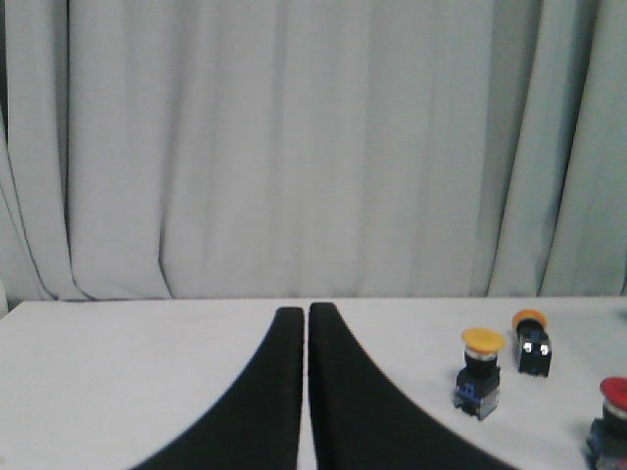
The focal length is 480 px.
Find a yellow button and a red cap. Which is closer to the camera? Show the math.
Yellow button: pixel (482, 340), depth ≈ 44.8 cm
Red cap: pixel (612, 386), depth ≈ 38.3 cm
Comparison: 38.3 < 44.8
Closer: red cap
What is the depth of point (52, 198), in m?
0.594
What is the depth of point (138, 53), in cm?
56.3
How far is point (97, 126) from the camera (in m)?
0.579
